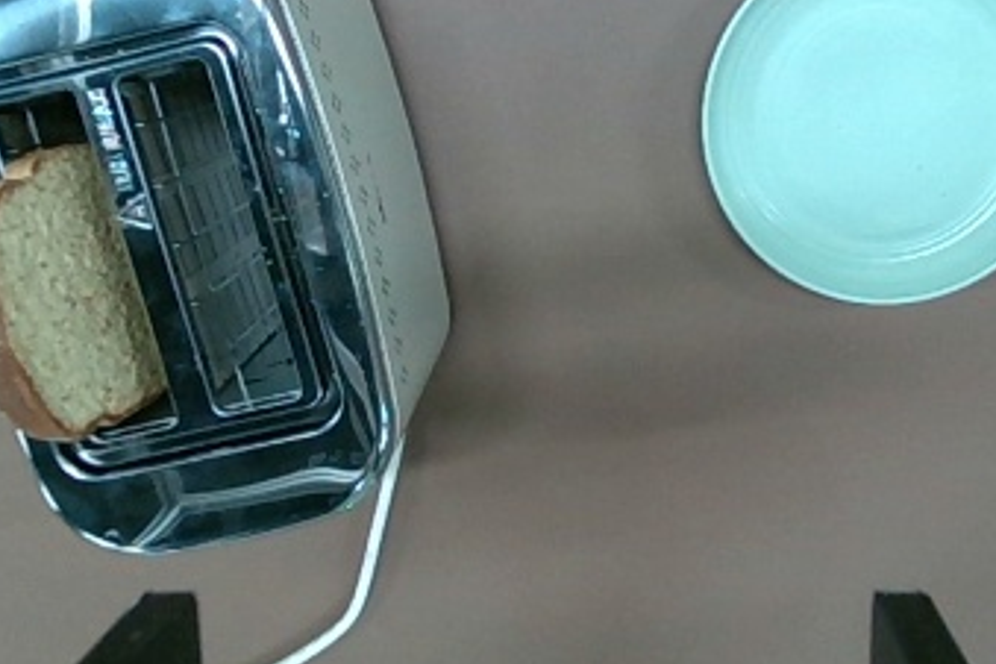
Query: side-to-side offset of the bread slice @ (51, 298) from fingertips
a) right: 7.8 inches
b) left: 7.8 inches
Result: b
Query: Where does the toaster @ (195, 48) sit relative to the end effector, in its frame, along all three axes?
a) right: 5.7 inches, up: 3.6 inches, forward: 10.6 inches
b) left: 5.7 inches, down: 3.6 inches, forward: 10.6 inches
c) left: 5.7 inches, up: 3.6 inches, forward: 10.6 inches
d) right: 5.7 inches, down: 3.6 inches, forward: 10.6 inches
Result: c
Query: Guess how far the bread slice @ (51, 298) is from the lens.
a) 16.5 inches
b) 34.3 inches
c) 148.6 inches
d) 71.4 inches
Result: a
